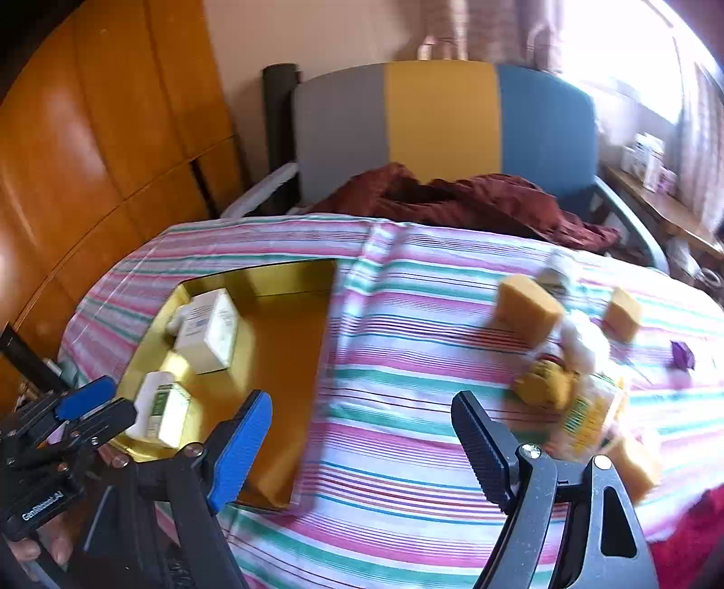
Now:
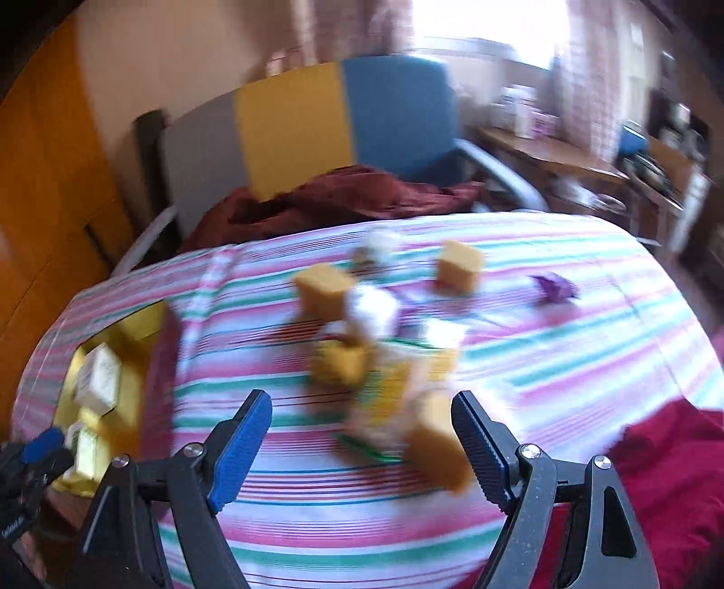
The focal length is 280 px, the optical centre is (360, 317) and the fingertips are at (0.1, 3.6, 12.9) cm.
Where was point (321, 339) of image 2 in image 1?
[540, 358]
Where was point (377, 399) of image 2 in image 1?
[578, 427]
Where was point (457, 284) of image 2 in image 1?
[621, 331]
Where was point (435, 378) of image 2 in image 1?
[616, 416]
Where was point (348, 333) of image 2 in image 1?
[564, 358]
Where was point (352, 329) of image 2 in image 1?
[571, 355]
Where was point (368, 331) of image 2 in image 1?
[587, 363]
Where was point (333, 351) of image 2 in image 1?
[555, 374]
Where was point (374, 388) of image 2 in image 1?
[580, 417]
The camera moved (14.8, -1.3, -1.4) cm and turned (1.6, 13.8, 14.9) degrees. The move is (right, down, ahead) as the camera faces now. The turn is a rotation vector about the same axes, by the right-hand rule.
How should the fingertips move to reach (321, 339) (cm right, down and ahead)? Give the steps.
Match in image 1: (540, 358)
Lens distortion: too large to triangulate
Estimated depth ≈ 25.1 cm
Right of the camera = (x - centre x) * depth / focal length = (321 - 360) * 25.1 / 280 = -3.5 cm
Down from the camera = (y - centre y) * depth / focal length = (339 - 317) * 25.1 / 280 = 2.0 cm
Offset = (right, down, depth) - fingertips = (-3.5, 2.0, 25.1) - (0.1, 3.6, 12.9) = (-3.6, -1.6, 12.2) cm
Would closing now pinch that exact spot? no
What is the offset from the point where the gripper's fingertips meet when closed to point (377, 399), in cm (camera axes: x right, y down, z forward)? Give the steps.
Match in image 1: (578, 427)
Lens distortion: too large to triangulate
Estimated depth ≈ 22.5 cm
Right of the camera ≈ 1.4 cm
Down from the camera ≈ 6.8 cm
Offset = (right, down, depth) - fingertips = (1.4, 6.8, 22.5) - (0.1, 3.6, 12.9) = (1.3, 3.2, 9.6) cm
Would closing now pinch that exact spot? no
